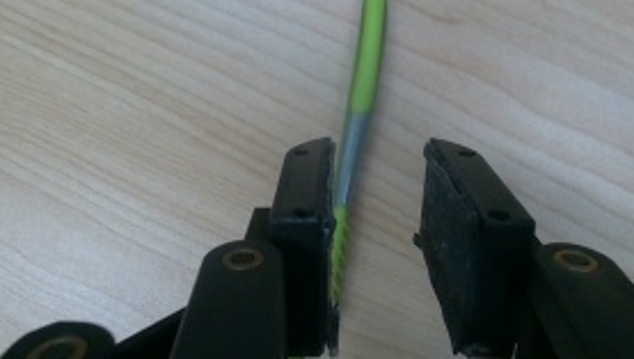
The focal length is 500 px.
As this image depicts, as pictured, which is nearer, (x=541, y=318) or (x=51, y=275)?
(x=541, y=318)

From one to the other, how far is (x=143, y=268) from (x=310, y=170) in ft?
0.336

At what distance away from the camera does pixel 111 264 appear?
171mm

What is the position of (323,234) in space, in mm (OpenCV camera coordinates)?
(1, 8, 77)

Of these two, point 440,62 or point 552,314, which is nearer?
point 552,314

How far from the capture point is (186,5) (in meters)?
0.180

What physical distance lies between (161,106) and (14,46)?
60 millimetres

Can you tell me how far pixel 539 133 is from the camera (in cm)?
17.0

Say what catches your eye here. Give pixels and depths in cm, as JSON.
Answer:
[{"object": "green toothbrush", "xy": [355, 120], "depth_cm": 16.7}]

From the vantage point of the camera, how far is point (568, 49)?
17.3cm

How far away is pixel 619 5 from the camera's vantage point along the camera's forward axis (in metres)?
0.174

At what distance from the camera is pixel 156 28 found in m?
0.180

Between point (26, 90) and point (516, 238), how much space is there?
17.5cm

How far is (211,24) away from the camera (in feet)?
0.588

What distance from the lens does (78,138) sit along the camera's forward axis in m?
0.176

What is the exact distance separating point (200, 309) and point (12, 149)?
14.9cm

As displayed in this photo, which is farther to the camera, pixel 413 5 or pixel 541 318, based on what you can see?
pixel 413 5

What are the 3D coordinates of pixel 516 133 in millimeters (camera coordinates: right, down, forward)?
(69, -16, 170)
